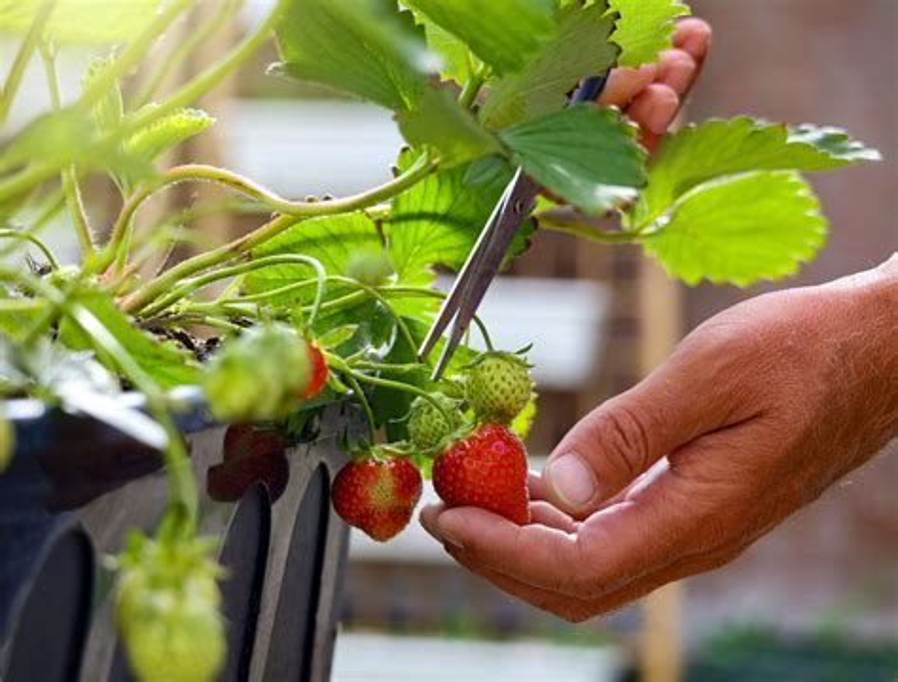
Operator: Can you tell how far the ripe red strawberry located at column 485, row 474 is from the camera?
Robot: 82.0 cm
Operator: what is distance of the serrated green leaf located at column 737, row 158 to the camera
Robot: 92.0 cm
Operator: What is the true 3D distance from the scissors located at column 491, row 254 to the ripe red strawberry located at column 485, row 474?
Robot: 7.4 cm
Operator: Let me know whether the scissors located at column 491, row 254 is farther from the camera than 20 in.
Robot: yes
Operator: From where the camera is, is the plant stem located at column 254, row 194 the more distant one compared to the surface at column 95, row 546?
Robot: yes
